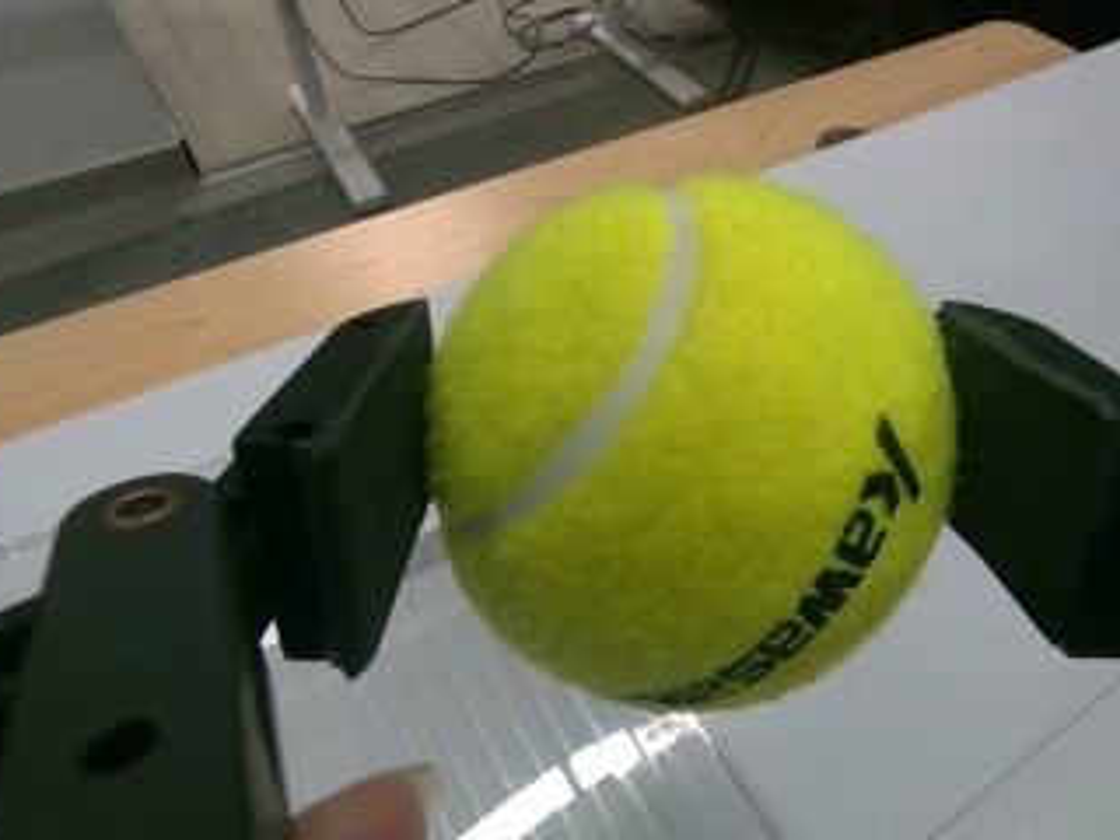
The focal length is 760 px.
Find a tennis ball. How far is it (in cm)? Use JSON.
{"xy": [691, 393], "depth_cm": 7.8}
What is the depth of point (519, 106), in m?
1.81
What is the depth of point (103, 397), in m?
0.35
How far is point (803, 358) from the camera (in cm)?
8.0
